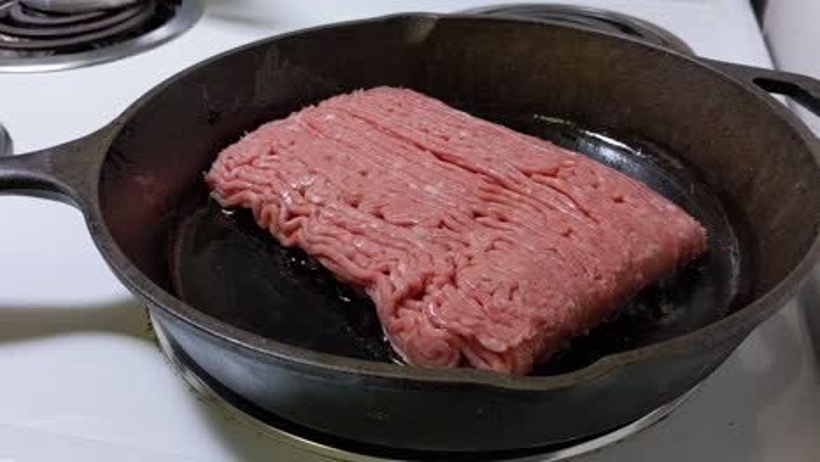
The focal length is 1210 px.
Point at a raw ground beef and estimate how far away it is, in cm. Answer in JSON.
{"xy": [454, 224], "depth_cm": 50.2}
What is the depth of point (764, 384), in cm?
47.0
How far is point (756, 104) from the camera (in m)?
0.531
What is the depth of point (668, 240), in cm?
49.7
